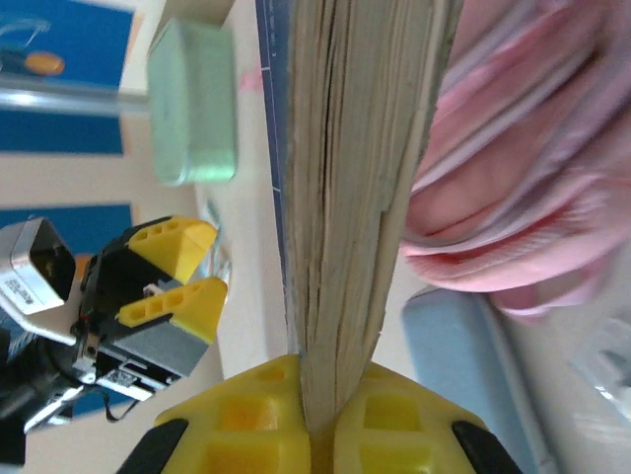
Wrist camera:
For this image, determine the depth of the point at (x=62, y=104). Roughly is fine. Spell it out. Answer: Eight hundred two millimetres.
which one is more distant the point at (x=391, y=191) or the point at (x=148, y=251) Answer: The point at (x=148, y=251).
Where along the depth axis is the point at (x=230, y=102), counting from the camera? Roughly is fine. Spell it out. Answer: Six hundred thirty-two millimetres.
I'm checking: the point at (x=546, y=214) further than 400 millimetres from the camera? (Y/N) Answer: N.
